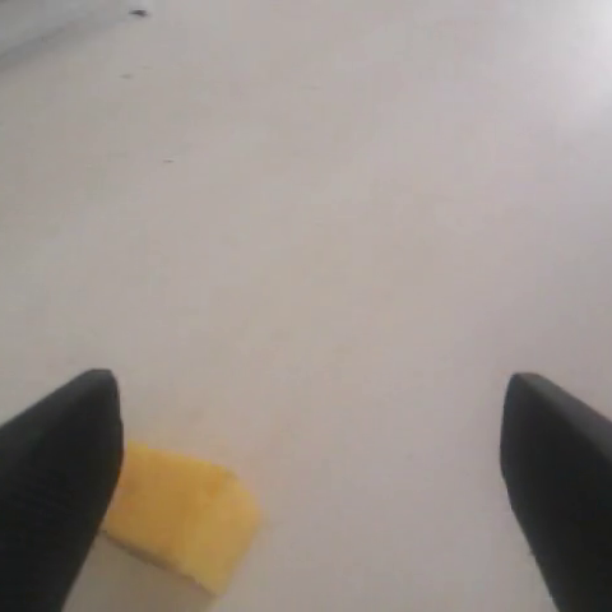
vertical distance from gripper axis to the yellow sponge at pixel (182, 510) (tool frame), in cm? 8.5 down
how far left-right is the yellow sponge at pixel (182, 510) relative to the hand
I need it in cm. 5.4 to the left
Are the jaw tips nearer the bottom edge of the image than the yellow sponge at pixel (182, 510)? no
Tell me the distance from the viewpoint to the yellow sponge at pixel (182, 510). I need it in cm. 22.5
